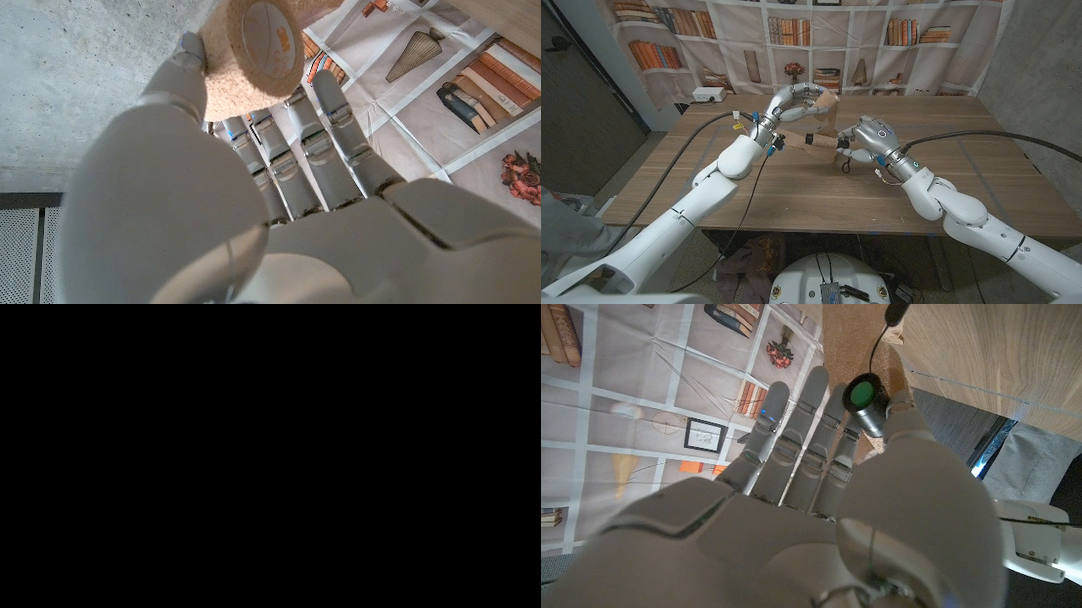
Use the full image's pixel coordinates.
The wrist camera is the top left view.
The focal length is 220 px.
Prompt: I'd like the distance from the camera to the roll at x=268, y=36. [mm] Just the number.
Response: 105

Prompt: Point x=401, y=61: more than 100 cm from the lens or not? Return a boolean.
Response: False

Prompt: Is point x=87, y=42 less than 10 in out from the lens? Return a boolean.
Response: False

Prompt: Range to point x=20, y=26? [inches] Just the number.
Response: 25.6

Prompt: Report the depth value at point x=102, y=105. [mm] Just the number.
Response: 925

